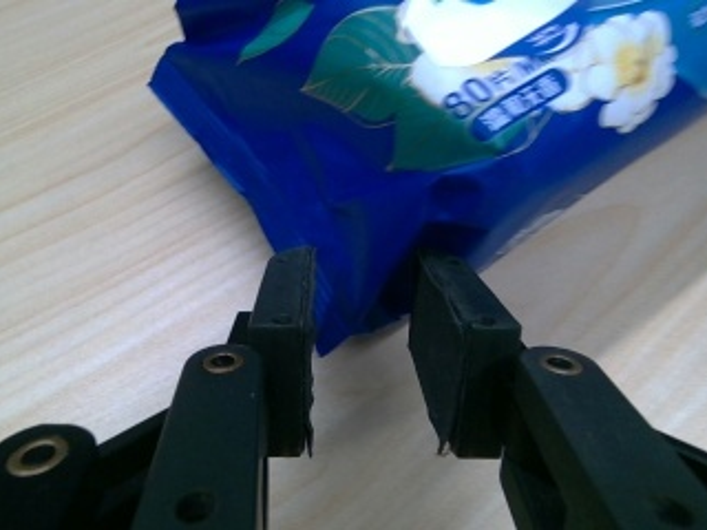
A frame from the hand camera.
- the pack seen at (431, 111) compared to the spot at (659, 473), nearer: spot at (659, 473)
